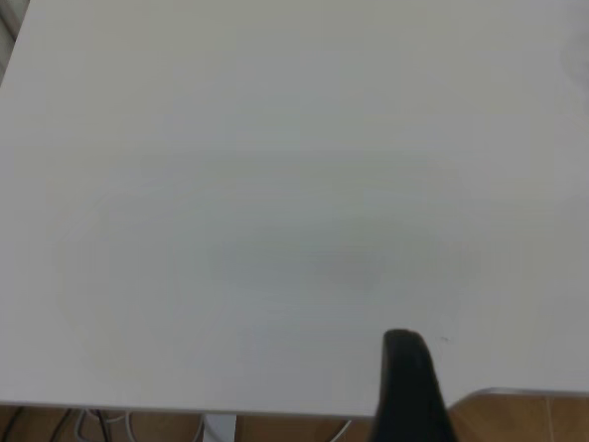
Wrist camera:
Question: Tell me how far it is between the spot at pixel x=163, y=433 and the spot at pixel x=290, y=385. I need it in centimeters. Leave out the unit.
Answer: 94.5

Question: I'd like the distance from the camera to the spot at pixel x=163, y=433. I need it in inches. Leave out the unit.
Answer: 50.9

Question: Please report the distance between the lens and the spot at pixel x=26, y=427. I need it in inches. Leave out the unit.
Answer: 52.2

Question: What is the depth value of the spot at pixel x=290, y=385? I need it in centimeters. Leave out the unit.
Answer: 45.1

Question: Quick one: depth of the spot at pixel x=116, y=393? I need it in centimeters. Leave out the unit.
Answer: 45.4

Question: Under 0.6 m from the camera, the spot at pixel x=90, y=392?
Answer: yes

